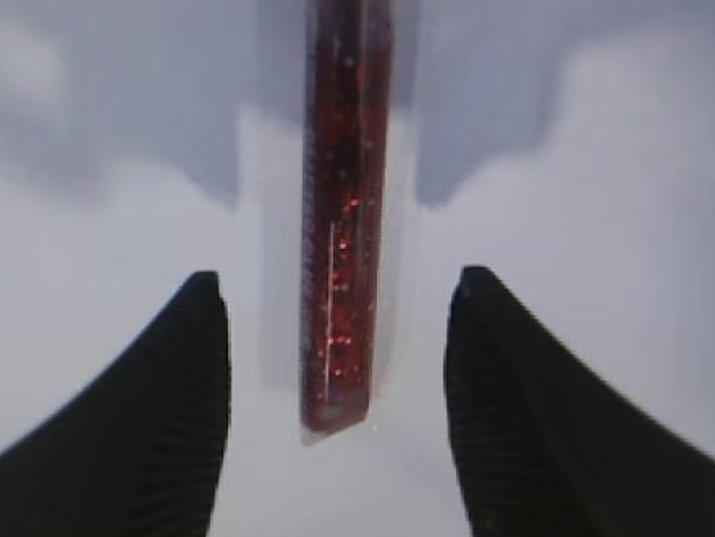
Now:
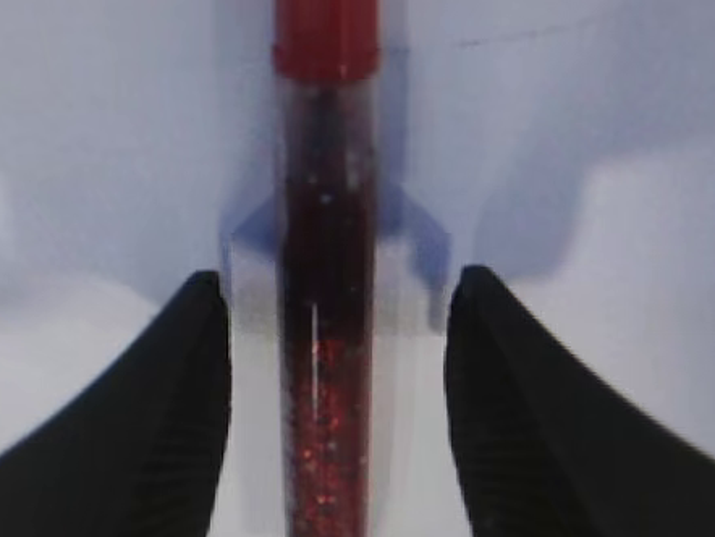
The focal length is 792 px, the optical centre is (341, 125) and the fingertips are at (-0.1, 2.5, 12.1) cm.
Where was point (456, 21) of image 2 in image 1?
out of view
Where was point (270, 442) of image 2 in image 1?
[291, 275]
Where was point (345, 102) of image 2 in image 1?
out of view
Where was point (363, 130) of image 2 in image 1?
[383, 4]
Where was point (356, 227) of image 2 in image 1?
[374, 89]
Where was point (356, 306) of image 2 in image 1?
[370, 157]
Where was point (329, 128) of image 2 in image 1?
[354, 1]
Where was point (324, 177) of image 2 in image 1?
[348, 42]
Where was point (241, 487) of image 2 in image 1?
[260, 336]
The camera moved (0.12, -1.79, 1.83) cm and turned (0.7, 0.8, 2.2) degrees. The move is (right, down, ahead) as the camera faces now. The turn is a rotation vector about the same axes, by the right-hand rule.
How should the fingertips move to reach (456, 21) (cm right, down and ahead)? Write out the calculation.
In image 1: out of view, so can't triangulate
Depth ≈ 10.7 cm
Right of the camera = (x − centre x) × depth / focal length = (456 − 341) × 10.7 / 792 = 1.6 cm
Down from the camera = (y − centre y) × depth / focal length = (21 − 125) × 10.7 / 792 = -1.4 cm
From the fingertips = (right, down, depth) − fingertips = (1.6, -1.4, 10.7) − (-0.1, 2.5, 12.1) = (1.7, -3.9, -1.4) cm
Between the fingers? no
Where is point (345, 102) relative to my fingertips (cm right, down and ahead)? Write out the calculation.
In image 1: out of view, so can't triangulate
Depth ≈ 10.1 cm
Right of the camera = (x − centre x) × depth / focal length = (345 − 341) × 10.1 / 792 = 0.1 cm
Down from the camera = (y − centre y) × depth / focal length = (102 − 125) × 10.1 / 792 = -0.3 cm
From the fingertips = (right, down, depth) − fingertips = (0.1, -0.3, 10.1) − (-0.1, 2.5, 12.1) = (0.2, -2.8, -2.0) cm
Between the fingers? no
